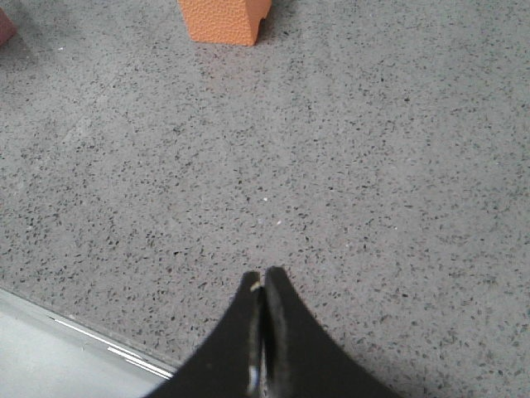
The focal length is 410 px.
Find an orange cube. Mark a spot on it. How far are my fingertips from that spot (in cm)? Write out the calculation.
Where the fingertips would meet: at (272, 301), depth ≈ 11.7 cm
Orange cube: at (214, 21), depth ≈ 34.4 cm
Ahead = object depth − fingertip depth = 34.4 − 11.7 = 22.7 cm
Right of the fingertips ≈ -4.3 cm
Down from the fingertips ≈ -17.3 cm
Distance = √(ahead² + right² + down²) = √(22.7² + (-4.3)² + (-17.3)²) = 28.9 cm
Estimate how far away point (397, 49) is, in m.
0.33
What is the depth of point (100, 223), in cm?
26.7
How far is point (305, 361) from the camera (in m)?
0.07
